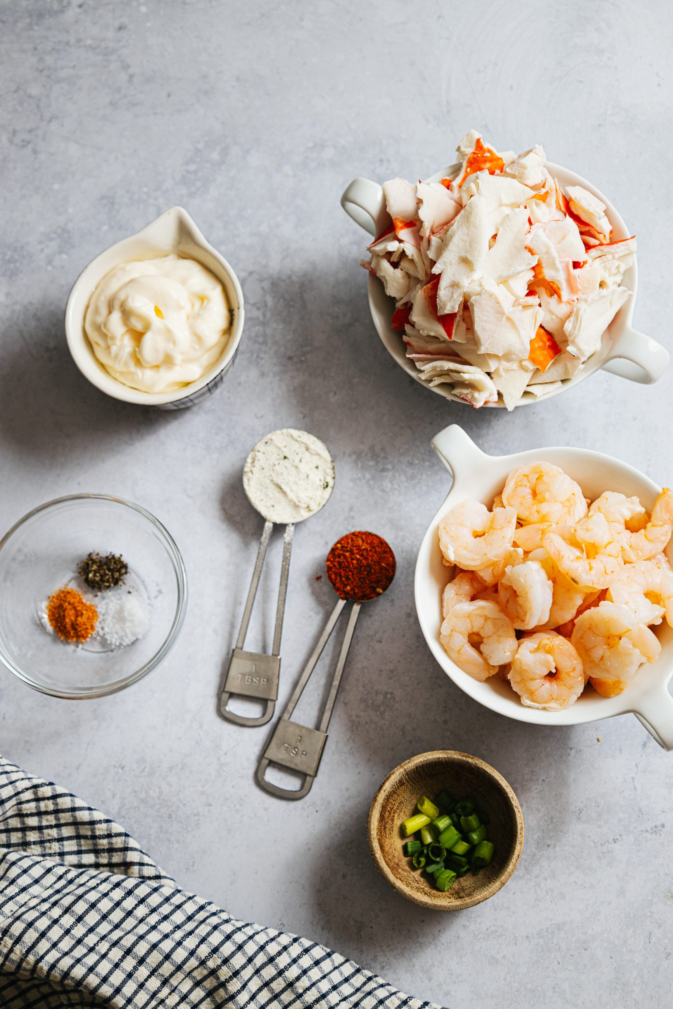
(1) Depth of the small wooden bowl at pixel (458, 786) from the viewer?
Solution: approx. 16.3 in
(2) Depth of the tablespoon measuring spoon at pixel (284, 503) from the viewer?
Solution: approx. 17.0 in
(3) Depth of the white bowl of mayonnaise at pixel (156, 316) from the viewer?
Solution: approx. 15.7 in
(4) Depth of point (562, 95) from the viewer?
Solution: approx. 17.9 in
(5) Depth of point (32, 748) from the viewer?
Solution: approx. 17.0 in
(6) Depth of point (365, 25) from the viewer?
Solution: approx. 18.0 in
